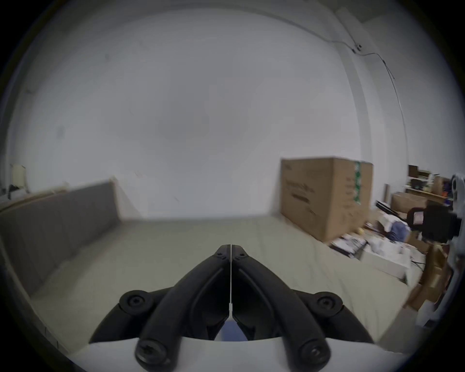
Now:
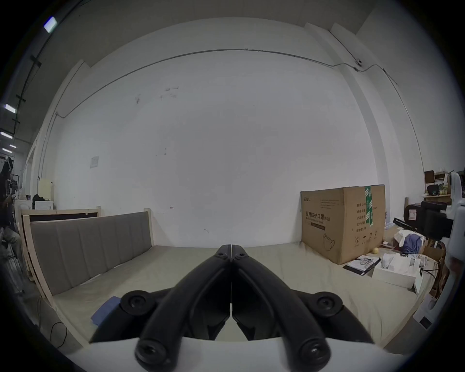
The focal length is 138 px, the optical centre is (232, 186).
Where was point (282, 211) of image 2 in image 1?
[261, 179]
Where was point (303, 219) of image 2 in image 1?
[283, 188]
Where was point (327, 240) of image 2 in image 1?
[310, 215]
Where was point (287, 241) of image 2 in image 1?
[264, 212]
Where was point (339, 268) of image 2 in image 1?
[325, 247]
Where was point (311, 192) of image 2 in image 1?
[294, 160]
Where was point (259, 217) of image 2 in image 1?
[235, 185]
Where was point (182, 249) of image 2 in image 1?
[151, 222]
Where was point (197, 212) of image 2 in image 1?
[166, 179]
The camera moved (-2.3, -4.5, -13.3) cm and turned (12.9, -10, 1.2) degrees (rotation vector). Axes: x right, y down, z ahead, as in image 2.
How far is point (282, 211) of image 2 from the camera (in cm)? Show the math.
In image 1: (261, 179)
Lens distortion: small
With the camera's turn undone = (261, 179) rotated by (-12.9, 10, -1.2) degrees = (288, 210)
Disparity in x = 288 - 282 = 6 px, too small to triangulate
Estimated depth ~ 124.6 cm
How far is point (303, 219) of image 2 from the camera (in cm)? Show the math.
In image 1: (283, 188)
Lens distortion: too large to triangulate
Estimated depth ~ 119.0 cm
